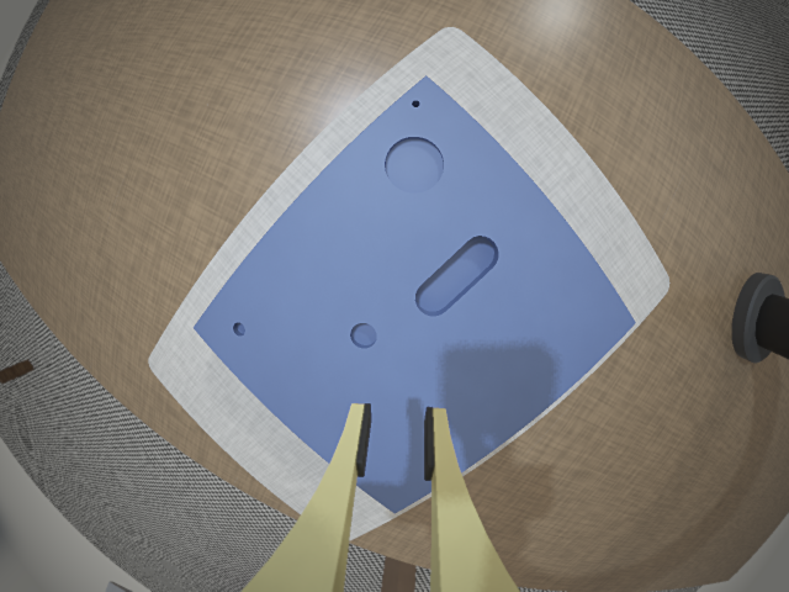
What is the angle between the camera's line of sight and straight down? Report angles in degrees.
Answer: 11°
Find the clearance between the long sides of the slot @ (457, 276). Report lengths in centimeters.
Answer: 2 centimetres
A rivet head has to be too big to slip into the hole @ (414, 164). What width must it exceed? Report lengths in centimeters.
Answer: 3 centimetres
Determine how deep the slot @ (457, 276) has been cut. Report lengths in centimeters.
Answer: 1 centimetre
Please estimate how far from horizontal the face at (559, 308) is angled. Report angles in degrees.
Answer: 0°
